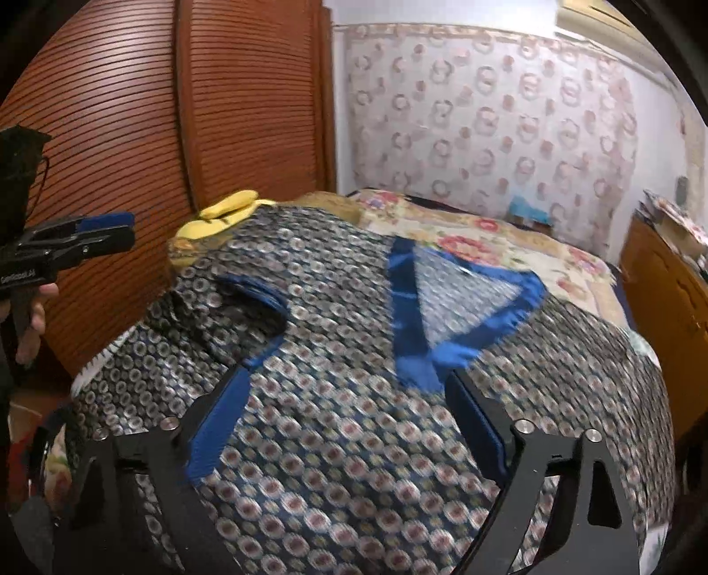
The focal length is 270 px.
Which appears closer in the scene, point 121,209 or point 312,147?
point 121,209

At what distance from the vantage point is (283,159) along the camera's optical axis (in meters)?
1.038

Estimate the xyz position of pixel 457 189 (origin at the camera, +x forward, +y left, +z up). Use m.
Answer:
(1.832, -0.831, 0.784)

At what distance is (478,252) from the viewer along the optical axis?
99.0cm

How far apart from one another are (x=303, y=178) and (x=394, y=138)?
1.106m

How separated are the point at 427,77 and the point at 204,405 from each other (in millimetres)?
2198

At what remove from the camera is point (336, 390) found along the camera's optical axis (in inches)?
8.59

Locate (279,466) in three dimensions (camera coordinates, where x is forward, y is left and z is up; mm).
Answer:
(161, 48, -123)

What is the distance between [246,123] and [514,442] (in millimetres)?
1083

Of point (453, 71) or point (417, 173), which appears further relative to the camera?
point (417, 173)

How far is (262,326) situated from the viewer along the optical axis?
0.884 feet

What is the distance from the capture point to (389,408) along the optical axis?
0.200m

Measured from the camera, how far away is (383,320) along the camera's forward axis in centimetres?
28.7

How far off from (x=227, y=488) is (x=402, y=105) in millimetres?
2234

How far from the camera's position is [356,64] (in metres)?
1.610

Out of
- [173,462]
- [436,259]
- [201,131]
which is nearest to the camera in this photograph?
[173,462]

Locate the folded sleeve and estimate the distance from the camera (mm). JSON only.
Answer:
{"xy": [248, 310], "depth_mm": 271}

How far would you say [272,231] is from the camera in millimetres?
333
